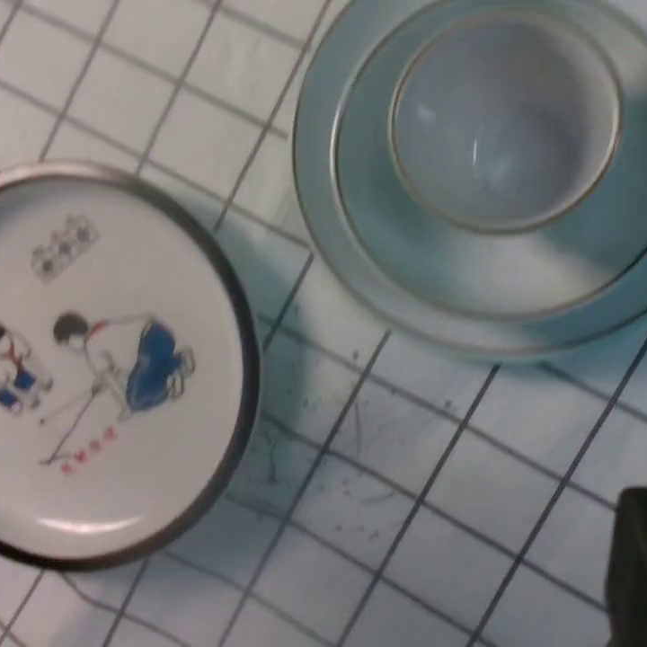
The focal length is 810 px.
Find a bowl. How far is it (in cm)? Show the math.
Location: (508, 95)
Endpoints: (391, 120), (620, 120)
Apparent span = 620 - 391 = 229 px
Actual span ≈ 7.2 cm
Distance = focal length * actual span / apparent span = 810 * 7.2 / 229 = 25.5 cm
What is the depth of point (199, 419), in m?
0.365
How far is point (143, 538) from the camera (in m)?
0.362
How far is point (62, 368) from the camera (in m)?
0.382
